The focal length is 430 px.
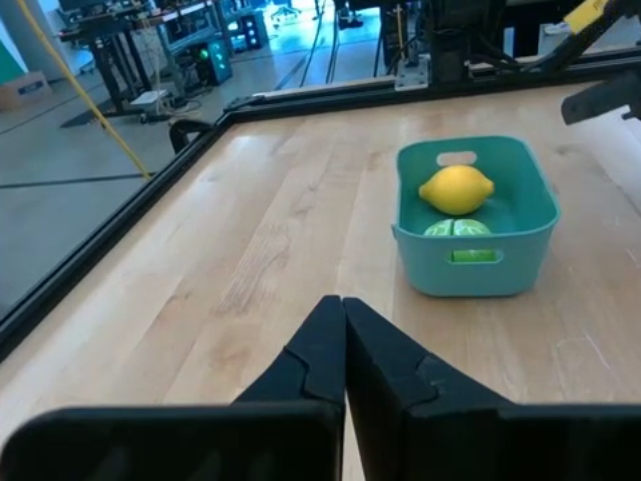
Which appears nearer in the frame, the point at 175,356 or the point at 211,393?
the point at 211,393

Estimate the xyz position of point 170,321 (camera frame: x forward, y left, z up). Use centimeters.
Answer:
(33.7, 11.9, -6.4)

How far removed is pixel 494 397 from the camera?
2.46 inches

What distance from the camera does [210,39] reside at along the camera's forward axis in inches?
160.23

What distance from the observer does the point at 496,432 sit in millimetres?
38

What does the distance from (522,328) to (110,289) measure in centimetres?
34.1

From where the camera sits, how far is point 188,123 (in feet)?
2.24

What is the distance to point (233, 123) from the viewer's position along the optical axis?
0.73m

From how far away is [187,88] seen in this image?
4031mm

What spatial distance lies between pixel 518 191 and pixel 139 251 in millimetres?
359

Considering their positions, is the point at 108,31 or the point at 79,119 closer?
the point at 108,31

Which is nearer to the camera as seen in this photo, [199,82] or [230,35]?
[199,82]

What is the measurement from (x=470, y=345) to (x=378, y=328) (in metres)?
0.21

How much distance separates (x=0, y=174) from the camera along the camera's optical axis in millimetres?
3334

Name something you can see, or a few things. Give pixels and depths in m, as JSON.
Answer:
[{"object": "yellow oval lemon", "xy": [456, 190], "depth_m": 0.357}]

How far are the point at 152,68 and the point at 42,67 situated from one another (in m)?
2.38

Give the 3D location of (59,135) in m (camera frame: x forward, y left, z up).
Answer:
(3.977, 2.462, 0.988)

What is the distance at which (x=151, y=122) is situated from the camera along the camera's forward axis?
11.989 ft
